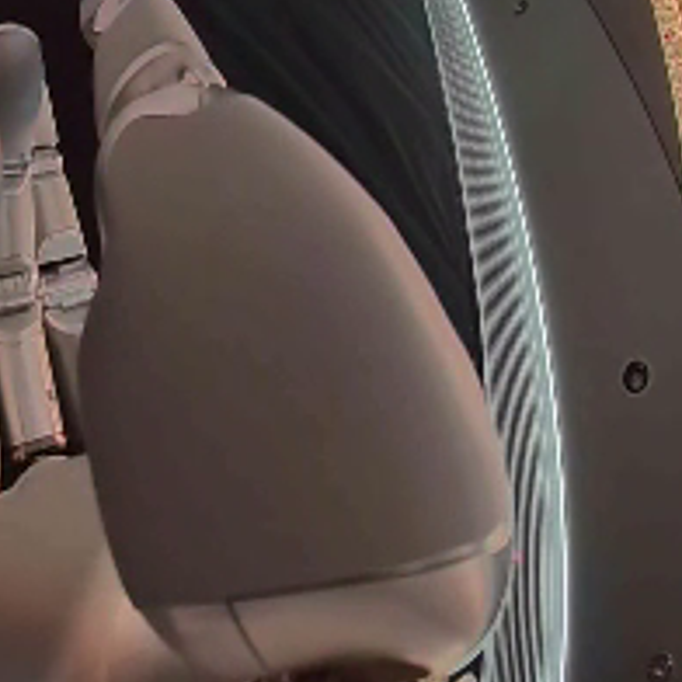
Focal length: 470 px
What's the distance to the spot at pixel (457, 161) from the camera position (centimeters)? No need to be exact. 203
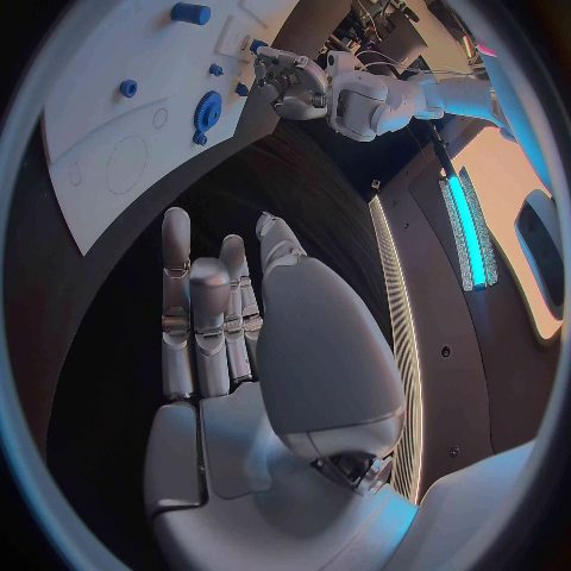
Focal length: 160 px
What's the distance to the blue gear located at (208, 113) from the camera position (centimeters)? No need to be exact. 19
